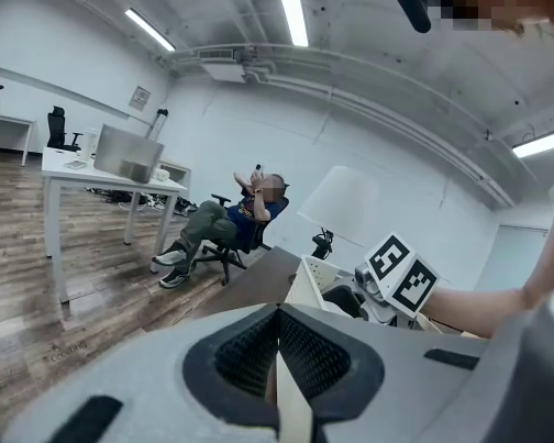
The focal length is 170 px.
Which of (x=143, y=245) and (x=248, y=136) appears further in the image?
(x=248, y=136)

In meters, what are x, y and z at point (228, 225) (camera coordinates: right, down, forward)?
(-0.417, 0.037, 1.375)

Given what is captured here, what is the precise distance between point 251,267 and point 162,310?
929 mm

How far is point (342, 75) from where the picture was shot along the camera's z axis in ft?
7.207

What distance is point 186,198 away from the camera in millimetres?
3250

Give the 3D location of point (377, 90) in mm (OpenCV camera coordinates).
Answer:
(1694, -2206, 2102)

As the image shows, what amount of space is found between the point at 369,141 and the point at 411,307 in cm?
304.2

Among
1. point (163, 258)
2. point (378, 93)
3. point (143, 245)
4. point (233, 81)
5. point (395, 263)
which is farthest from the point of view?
point (233, 81)

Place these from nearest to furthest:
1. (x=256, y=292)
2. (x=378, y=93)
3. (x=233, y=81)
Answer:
(x=256, y=292), (x=378, y=93), (x=233, y=81)

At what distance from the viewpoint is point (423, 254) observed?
223.0 centimetres

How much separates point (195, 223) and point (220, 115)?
3.023 metres

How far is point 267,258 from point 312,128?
9.153 feet

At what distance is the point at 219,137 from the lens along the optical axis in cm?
304.3

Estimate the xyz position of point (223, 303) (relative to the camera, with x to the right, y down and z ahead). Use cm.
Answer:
(-10.1, 15.7, 28.6)

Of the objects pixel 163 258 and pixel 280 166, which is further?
pixel 280 166

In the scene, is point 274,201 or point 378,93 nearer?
point 274,201

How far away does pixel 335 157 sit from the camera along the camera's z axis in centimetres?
256.8

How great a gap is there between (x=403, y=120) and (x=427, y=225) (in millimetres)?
1715

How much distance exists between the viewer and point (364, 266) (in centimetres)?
21.9

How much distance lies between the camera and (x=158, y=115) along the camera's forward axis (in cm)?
332.6

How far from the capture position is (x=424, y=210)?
221.8 cm

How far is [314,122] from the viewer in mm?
2624

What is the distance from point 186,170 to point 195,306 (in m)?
2.989
